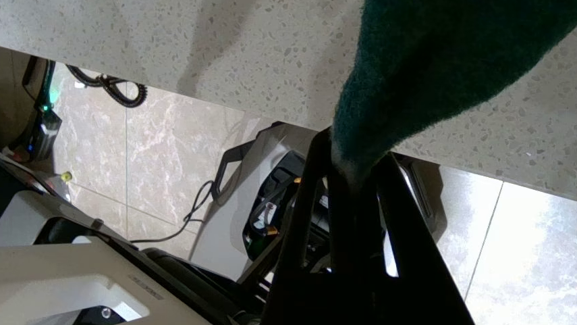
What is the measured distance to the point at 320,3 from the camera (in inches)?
9.74

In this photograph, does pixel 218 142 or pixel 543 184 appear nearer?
pixel 543 184

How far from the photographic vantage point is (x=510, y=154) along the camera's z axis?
0.22m

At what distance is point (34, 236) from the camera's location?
45.0cm

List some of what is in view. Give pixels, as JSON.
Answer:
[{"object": "sponge", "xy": [459, 19]}]

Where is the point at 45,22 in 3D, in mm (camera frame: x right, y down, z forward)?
(-191, -110, 349)

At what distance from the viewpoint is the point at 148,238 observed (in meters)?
1.60

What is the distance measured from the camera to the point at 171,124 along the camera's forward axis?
4.697 ft

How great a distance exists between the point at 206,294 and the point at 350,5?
0.38 meters

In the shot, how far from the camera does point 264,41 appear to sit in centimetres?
26.9

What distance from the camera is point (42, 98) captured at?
1.66m

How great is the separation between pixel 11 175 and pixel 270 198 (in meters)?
0.66

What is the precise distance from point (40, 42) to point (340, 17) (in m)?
0.25

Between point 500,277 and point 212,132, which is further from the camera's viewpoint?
point 212,132

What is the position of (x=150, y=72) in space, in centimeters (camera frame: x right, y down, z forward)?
(-9.9, -6.4, 31.5)

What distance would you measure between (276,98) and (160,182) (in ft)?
4.29

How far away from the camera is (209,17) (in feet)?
0.93

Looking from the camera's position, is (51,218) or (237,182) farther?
(237,182)
